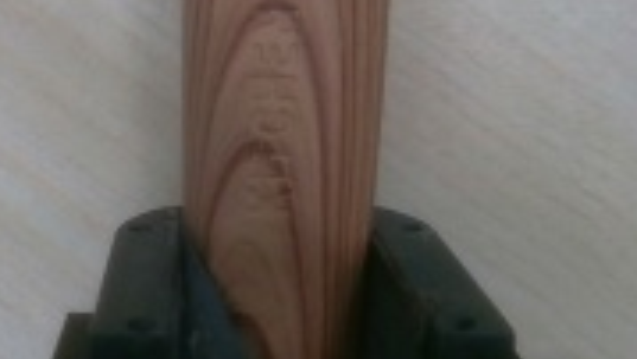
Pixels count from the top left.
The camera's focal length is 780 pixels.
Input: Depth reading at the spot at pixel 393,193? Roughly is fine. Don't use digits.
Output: one hundred fourteen millimetres
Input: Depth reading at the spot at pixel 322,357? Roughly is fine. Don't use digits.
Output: eighty-nine millimetres
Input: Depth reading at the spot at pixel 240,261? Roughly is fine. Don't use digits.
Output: eighty-six millimetres
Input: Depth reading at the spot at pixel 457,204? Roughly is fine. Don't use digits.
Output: one hundred sixteen millimetres
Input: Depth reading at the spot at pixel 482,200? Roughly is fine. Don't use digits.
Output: one hundred sixteen millimetres
